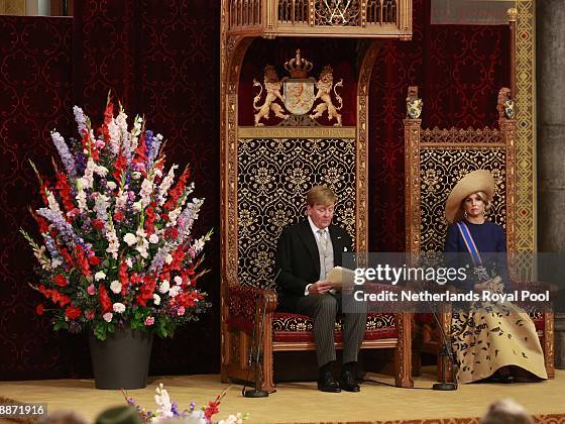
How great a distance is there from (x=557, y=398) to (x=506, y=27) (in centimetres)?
321

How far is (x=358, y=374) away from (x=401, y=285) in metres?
0.57

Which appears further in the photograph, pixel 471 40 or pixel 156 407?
pixel 471 40

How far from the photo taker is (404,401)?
1064cm

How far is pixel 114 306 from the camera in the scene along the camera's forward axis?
11.0 m

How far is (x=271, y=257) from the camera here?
12.2 m

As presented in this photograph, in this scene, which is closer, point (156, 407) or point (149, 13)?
point (156, 407)

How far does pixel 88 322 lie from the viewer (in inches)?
446

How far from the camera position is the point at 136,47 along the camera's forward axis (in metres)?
12.4

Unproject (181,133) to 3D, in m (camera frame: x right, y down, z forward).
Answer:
(-0.59, -0.46, 12.54)

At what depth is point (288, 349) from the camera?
1120 cm

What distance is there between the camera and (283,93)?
1222 centimetres

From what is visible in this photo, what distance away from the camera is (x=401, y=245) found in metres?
13.0

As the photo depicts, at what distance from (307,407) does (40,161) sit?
2.75m

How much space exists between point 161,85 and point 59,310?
1.64 metres

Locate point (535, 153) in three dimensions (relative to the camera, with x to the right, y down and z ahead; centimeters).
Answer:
(162, -37, 1372)

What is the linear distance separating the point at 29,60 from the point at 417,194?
2361 mm

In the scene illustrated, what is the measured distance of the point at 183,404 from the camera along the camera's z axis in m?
10.6

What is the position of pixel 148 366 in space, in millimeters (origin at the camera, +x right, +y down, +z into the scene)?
(-758, 878, 12126)

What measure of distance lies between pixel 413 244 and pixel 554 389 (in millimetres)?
1470
